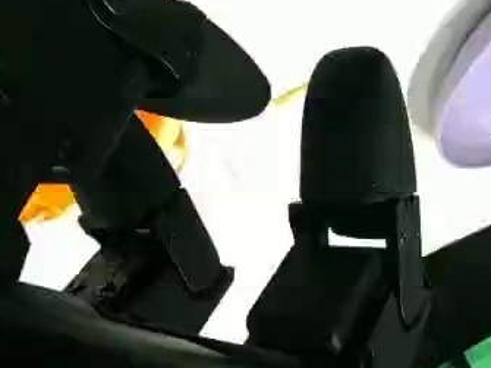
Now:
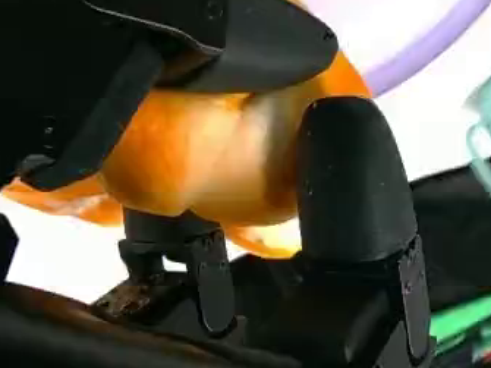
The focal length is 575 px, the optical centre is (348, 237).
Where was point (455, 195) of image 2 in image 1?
out of view
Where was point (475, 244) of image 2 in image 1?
out of view
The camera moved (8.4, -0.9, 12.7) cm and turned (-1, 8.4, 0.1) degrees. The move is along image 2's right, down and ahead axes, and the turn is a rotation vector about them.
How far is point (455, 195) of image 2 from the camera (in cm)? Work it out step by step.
Match in image 1: out of view, so can't triangulate
Depth: about 80.6 cm
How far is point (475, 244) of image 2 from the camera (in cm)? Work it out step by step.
Match in image 1: out of view, so can't triangulate
Depth: about 78.7 cm
